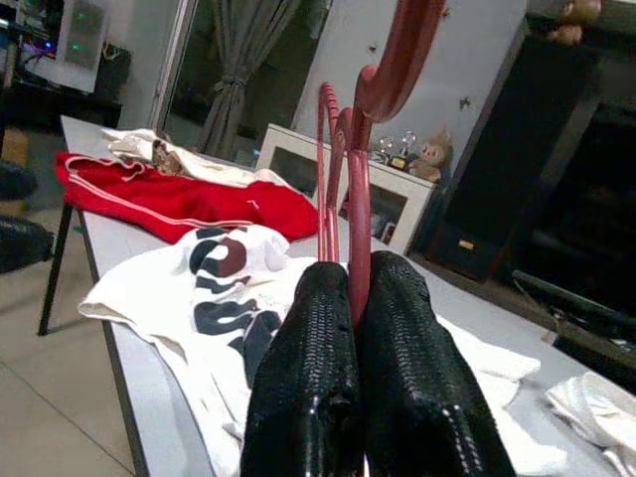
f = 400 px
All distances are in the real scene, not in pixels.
The distance of the spot at pixel (199,318) from the spot at pixel (239,311) is about 47 mm.
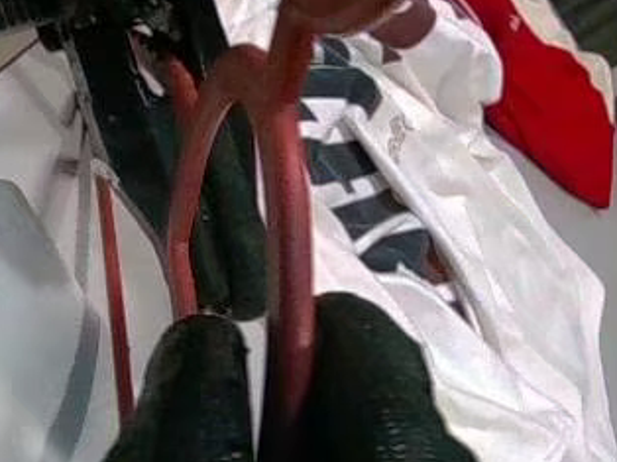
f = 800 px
The distance of the spot at pixel (81,382) from the spot at pixel (411,402) is about 177 mm.
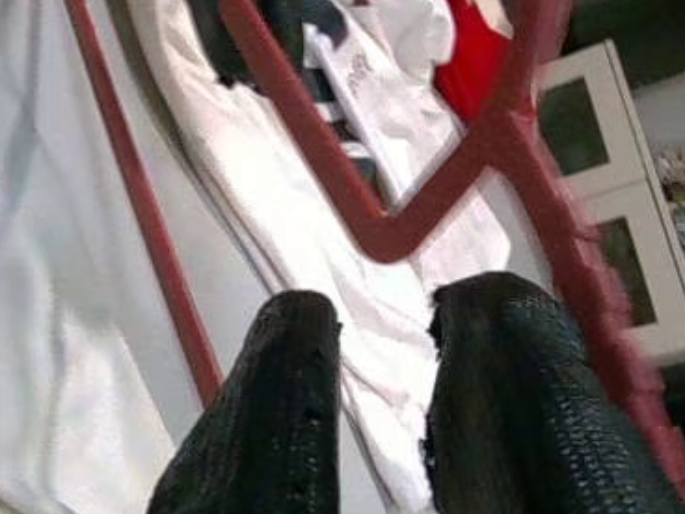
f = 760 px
The distance of the spot at pixel (507,60) from the spot at pixel (434,62) is about 562 mm.
